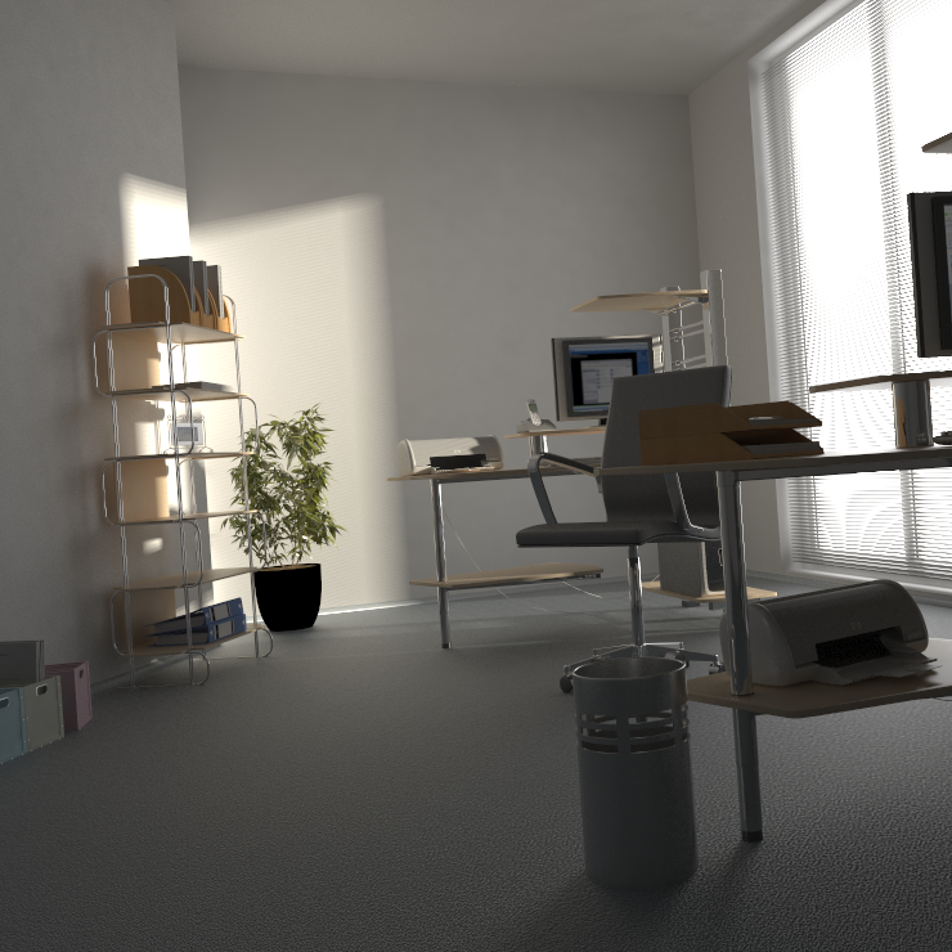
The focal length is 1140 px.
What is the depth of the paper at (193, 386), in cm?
472.8
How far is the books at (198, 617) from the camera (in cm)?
462.3
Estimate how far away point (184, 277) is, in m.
4.567
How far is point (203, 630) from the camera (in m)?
4.586
